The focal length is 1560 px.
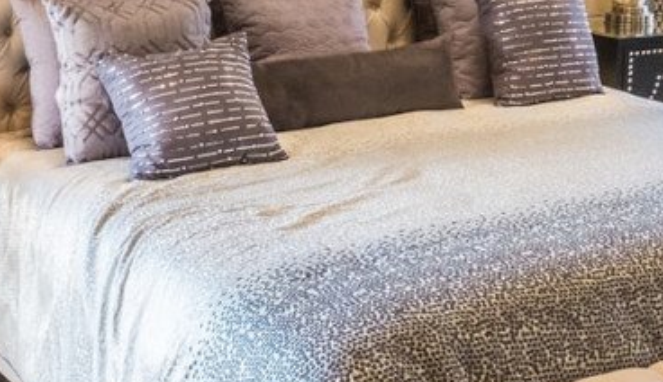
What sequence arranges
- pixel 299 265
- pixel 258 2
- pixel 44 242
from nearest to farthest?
pixel 299 265 < pixel 44 242 < pixel 258 2

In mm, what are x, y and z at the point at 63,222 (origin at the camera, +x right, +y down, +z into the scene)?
(-578, 68, 3424)

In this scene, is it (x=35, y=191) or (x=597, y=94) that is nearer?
(x=35, y=191)

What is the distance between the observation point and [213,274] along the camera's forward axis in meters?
2.86

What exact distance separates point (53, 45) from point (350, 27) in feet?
2.69

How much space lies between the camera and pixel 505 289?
2731mm

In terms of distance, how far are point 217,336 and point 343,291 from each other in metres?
0.24

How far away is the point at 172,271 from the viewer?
117 inches

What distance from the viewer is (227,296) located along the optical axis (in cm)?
278

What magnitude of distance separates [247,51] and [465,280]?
136 centimetres

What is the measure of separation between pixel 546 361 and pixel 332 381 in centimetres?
42

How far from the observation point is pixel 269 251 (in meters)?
2.92

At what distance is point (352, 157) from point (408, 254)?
2.72ft

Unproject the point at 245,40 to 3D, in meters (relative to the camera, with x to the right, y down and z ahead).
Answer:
(-0.21, -0.37, 3.91)

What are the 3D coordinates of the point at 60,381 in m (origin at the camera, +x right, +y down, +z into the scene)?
(-0.58, 0.41, 3.39)

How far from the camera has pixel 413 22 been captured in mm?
4657

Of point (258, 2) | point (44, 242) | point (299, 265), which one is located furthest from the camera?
point (258, 2)

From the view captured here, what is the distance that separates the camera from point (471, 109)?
4.30 m

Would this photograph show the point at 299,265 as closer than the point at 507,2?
Yes

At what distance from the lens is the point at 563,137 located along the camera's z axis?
153 inches

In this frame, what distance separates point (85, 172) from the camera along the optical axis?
11.8 ft

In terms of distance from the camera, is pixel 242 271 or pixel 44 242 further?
pixel 44 242

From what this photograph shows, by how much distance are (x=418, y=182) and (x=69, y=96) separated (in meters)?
0.91
